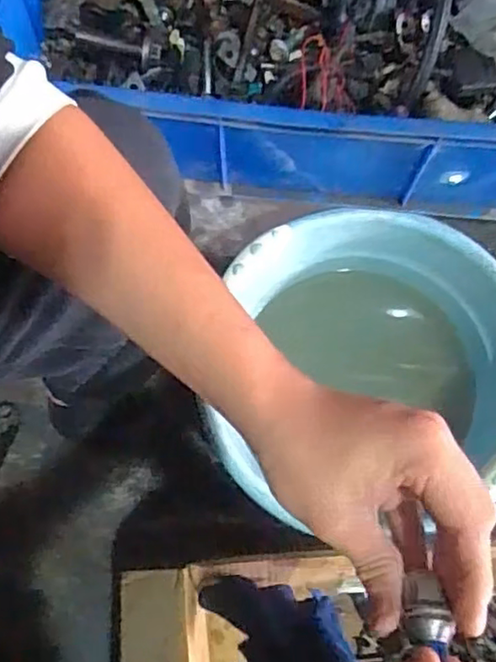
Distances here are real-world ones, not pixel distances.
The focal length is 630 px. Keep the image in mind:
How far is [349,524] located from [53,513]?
2.111 feet

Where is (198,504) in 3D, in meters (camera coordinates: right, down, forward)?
(-0.065, 0.229, 0.814)

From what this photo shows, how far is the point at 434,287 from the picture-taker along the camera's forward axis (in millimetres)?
787

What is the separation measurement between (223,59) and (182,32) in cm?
6.2

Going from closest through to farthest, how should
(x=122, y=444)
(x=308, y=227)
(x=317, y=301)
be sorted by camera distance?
(x=308, y=227)
(x=122, y=444)
(x=317, y=301)

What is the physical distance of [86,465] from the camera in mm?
840

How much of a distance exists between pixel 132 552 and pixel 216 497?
0.130 metres

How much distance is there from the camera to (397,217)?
29.36 inches

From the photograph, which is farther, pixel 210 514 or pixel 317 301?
pixel 317 301

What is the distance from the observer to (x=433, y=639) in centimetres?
26.2

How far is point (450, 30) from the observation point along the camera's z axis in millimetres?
636

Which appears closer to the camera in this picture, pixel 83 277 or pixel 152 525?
pixel 83 277

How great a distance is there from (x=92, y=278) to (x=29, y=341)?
0.406 ft

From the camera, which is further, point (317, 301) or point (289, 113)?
point (317, 301)

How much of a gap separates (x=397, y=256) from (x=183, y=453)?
377 mm

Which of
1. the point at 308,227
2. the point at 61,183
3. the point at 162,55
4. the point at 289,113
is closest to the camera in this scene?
the point at 61,183

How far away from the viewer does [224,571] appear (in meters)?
0.601

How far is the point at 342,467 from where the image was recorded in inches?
10.91

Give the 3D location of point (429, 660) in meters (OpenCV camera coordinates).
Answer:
(0.075, 0.137, 0.253)

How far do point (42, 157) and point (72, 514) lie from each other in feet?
1.997

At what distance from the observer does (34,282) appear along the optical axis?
1.380ft

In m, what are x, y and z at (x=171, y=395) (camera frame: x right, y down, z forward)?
(-0.102, 0.087, 0.835)

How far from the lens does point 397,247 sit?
30.66 inches
